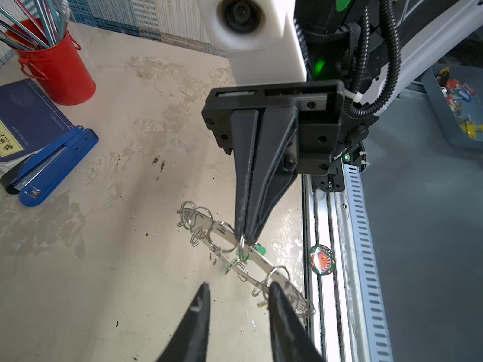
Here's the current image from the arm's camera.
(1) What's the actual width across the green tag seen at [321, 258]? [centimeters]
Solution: roughly 4.9 cm
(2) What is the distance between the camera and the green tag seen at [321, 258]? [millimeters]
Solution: roughly 370 mm
